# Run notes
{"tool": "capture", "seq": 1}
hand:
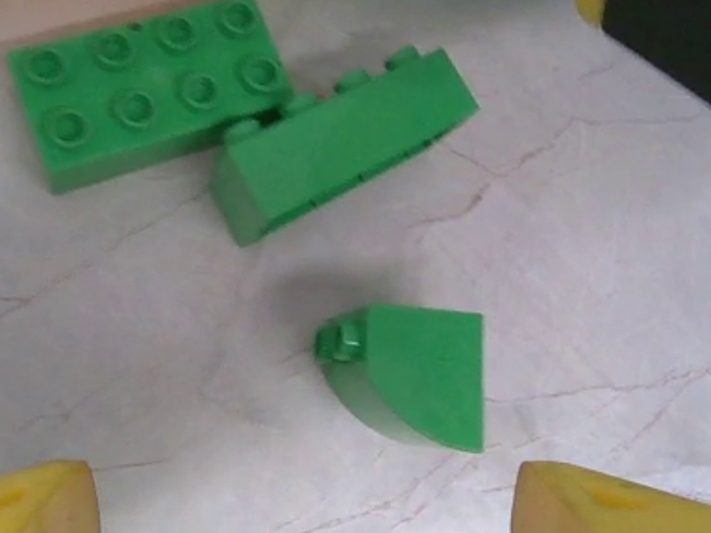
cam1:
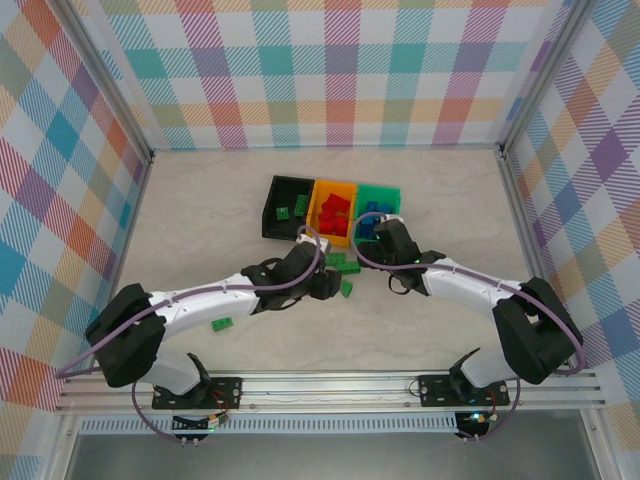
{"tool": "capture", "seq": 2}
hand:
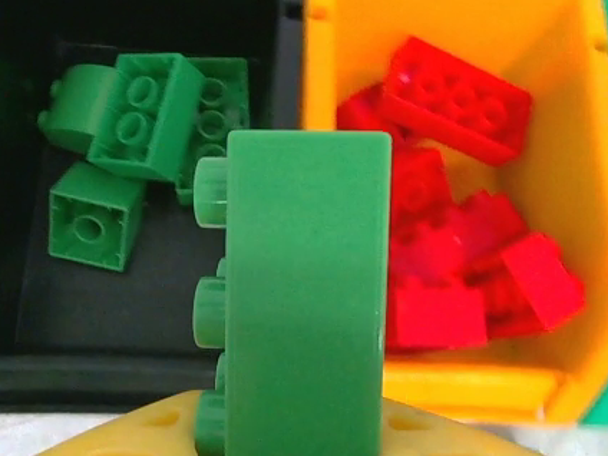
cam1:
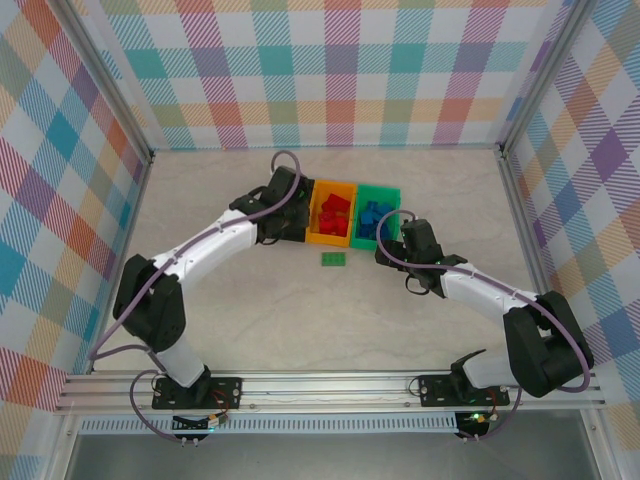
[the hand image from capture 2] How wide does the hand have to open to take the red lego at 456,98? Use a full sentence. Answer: Side to side, the width of the red lego at 456,98 is about 3.6 centimetres.
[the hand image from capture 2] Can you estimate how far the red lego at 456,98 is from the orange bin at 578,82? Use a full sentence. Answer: The real-world distance between the orange bin at 578,82 and the red lego at 456,98 is approximately 4.8 centimetres.
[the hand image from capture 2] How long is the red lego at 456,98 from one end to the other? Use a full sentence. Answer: In the real world, the longest dimension of the red lego at 456,98 is about 6.8 centimetres.
